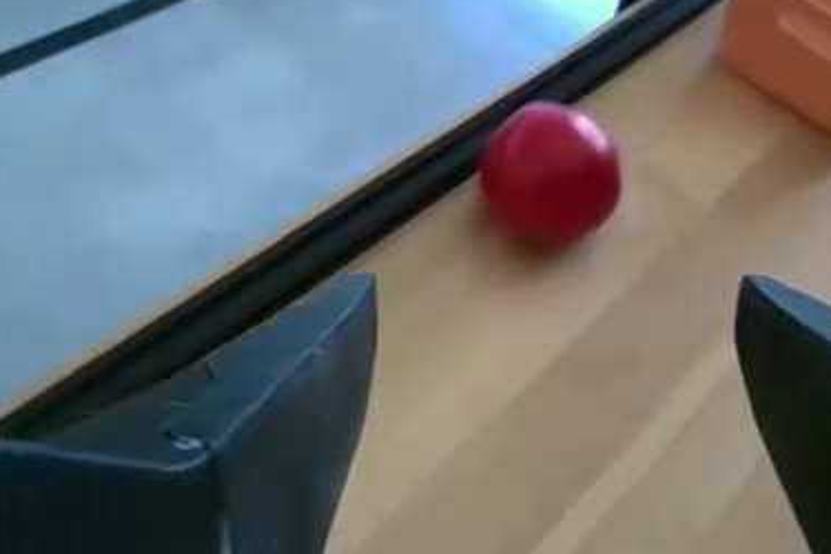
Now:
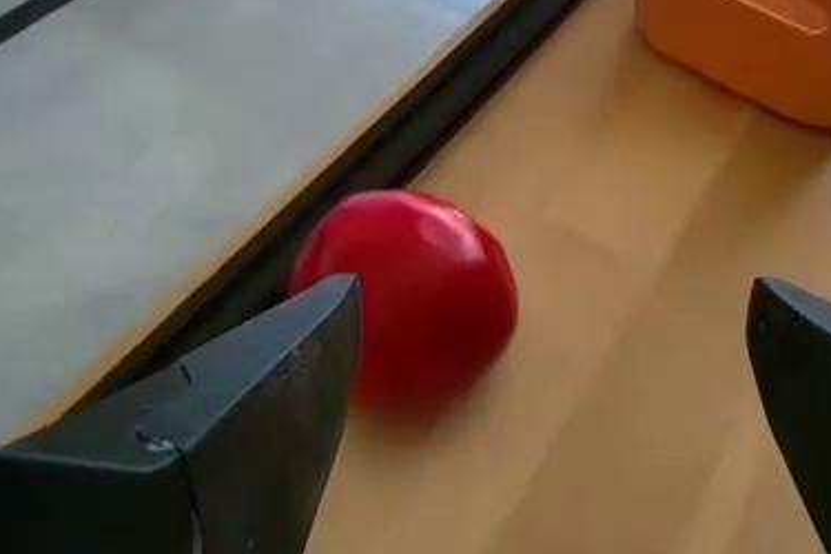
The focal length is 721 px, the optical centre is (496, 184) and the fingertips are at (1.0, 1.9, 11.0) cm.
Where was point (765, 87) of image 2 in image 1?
[806, 102]
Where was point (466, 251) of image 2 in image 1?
[599, 146]
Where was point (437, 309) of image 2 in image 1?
[576, 175]
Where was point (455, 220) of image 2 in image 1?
[594, 127]
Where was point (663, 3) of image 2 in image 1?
[741, 34]
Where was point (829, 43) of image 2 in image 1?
out of view
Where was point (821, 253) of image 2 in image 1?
[825, 222]
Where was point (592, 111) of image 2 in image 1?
[678, 102]
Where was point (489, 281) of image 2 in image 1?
[608, 168]
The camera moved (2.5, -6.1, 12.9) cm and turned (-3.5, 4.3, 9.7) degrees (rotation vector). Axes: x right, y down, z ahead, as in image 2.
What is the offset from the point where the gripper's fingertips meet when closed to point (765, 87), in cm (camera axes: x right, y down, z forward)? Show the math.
Same point in image 1: (806, 102)
Lens distortion: small
With the camera's turn undone = (806, 102) rotated by (3.5, -4.3, -9.7) degrees = (726, 14)
Parallax in y = 14 − 87 = -73 px
Pixels from centre = 14 − 184 = -170 px
Depth = (focal length × move down − pixels from centre × move ahead) ÷ parallax = (721 × (-6.1) − (-170) × 12.9) ÷ (-73) = (-4398.1 − (-2193)) ÷ (-73) = -2205.1 ÷ (-73) = 30.2 cm
Right of the camera = (x − centre x) × depth ÷ focal length = (765 − 496) × 30.2 ÷ 721 = 11.3 cm
Down from the camera = (y − centre y) × depth ÷ focal length = (87 − 184) × 30.2 ÷ 721 = -4.1 cm
From the fingertips = (right, down, depth) − fingertips = (11.3, -4.1, 30.2) − (1.0, 1.9, 11.0) = (10.3, -6.0, 19.2) cm
Between the fingers? no
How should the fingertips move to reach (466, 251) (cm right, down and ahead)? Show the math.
Same point in image 1: (599, 146)
Lens distortion: small
With the camera's turn undone = (599, 146) rotated by (3.5, -4.3, -9.7) degrees = (533, 90)
Parallax in y = 90 − 251 = -161 px
Pixels from centre = 90 − 184 = -94 px
Depth = (focal length × move down − pixels from centre × move ahead) ÷ parallax = (721 × (-6.1) − (-94) × 12.9) ÷ (-161) = (-4398.1 − (-1212.6)) ÷ (-161) = -3185.5 ÷ (-161) = 19.8 cm
Right of the camera = (x − centre x) × depth ÷ focal length = (466 − 496) × 19.8 ÷ 721 = -0.8 cm
Down from the camera = (y − centre y) × depth ÷ focal length = (251 − 184) × 19.8 ÷ 721 = 1.8 cm
From the fingertips = (right, down, depth) − fingertips = (-0.8, 1.8, 19.8) − (1.0, 1.9, 11.0) = (-1.8, -0.1, 8.8) cm
Between the fingers? no
